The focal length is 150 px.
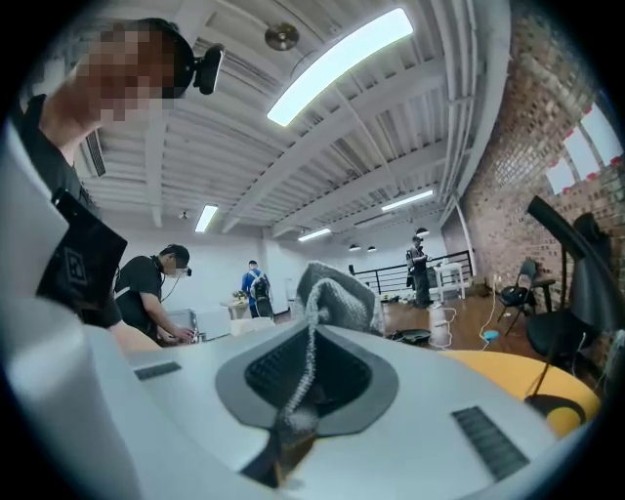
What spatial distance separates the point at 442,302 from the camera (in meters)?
2.460

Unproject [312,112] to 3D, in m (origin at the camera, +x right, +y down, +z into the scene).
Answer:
(0.018, -1.584, 1.366)

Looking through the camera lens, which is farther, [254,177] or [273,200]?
[273,200]

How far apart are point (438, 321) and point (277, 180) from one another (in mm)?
3469

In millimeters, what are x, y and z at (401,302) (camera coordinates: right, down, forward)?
(2302, 1381, 3294)

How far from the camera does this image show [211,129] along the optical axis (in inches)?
49.64

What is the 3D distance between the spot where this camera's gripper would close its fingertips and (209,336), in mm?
1425

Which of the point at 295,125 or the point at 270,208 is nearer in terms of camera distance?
the point at 295,125

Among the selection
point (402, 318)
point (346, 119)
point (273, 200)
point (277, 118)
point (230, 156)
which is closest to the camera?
point (277, 118)

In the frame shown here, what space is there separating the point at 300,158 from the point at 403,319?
10.506ft

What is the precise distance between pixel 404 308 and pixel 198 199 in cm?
509.5

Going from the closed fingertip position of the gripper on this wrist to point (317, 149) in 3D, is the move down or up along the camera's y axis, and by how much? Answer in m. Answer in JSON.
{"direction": "up", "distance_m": 1.280}

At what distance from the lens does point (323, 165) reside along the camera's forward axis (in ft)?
7.828

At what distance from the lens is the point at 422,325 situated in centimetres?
191.4

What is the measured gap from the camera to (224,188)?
8.078 feet

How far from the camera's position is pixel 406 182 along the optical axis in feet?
10.111

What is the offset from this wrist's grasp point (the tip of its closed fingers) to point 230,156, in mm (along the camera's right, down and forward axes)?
(-1159, -1378, 1676)

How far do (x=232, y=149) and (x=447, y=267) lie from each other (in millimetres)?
4630

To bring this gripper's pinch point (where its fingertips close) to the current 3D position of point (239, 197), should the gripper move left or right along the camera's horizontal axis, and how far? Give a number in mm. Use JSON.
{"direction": "left", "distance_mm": 1528}

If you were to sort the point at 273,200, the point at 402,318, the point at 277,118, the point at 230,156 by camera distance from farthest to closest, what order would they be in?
the point at 273,200
the point at 402,318
the point at 230,156
the point at 277,118

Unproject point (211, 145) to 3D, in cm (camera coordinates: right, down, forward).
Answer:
(-131.8, -134.8, 149.1)

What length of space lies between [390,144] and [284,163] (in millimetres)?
1720

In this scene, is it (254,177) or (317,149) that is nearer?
(317,149)

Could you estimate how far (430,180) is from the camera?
2965 mm

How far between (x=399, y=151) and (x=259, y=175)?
2.511 m

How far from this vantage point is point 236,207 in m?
3.041

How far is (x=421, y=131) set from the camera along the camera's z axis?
1.596 meters
